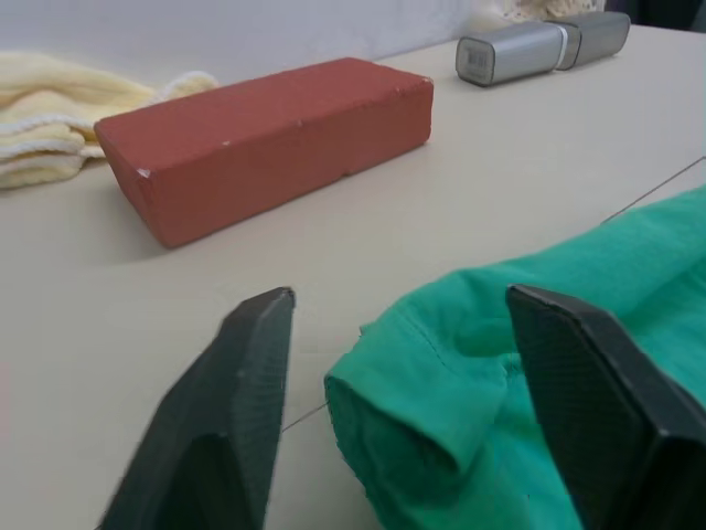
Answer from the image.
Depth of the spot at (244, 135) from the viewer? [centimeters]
From the lens, the spot at (244, 135) is about 27.1cm away.
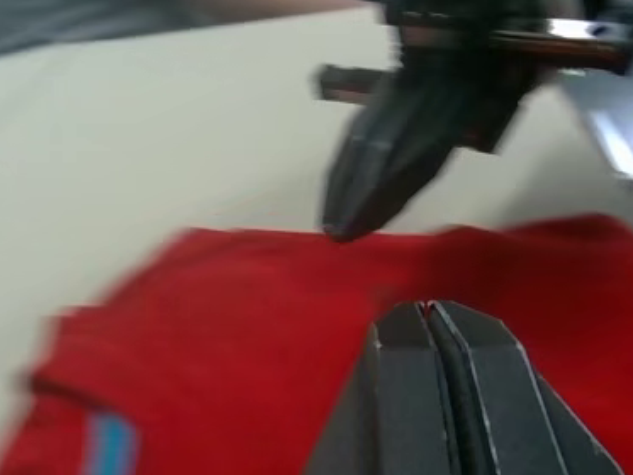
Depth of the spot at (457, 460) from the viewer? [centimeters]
From the lens, the spot at (457, 460) is about 6.4cm away.
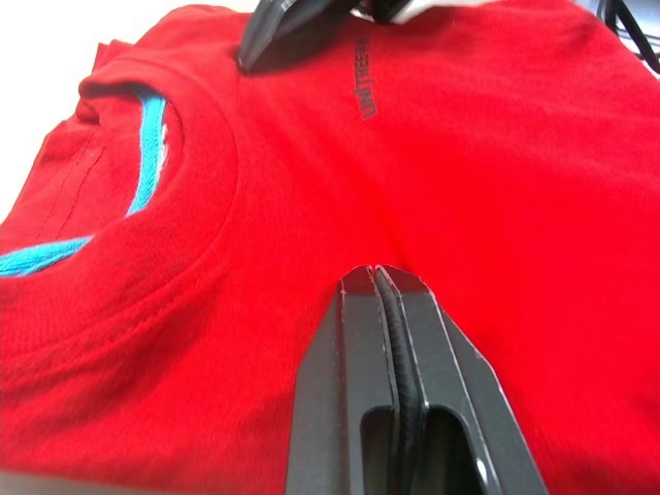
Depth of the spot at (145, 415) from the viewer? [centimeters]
From the lens, the spot at (145, 415) is about 7.9cm away.
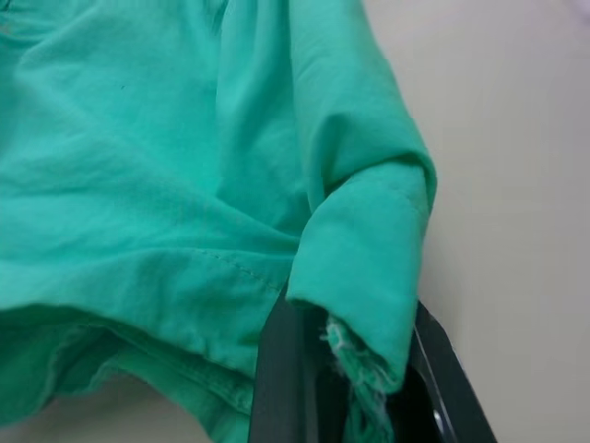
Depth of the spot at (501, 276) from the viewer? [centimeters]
From the lens, the spot at (501, 276) is about 10.5cm away.
